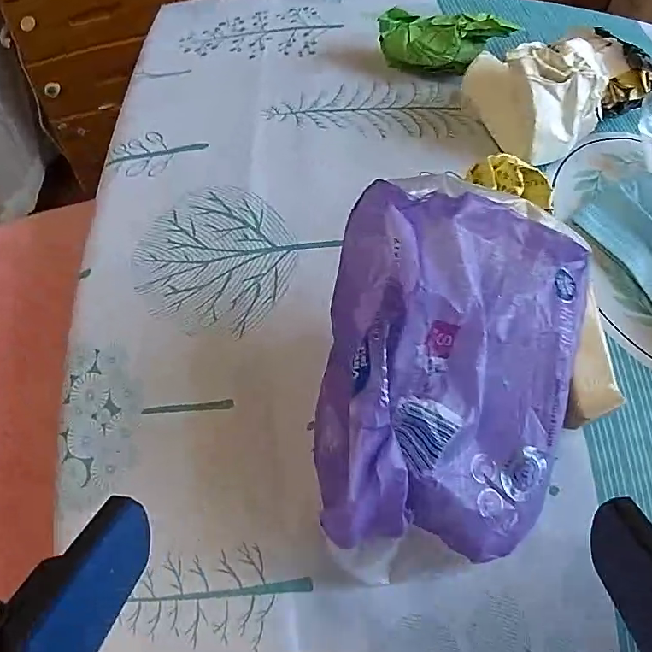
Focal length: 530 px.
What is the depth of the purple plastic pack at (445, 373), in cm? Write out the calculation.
Actual size ≈ 12.0 cm
Opposite edges: (417, 525), (480, 189)
Size in pixels = √((480 − 417)² + (525 − 189)²) = 342 px
Depth = focal length × actual size / size in pixels = 530 × 12.0 / 342 = 18.6 cm
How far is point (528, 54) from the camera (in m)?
0.257
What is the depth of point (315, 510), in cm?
21.3
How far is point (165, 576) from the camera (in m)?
0.195
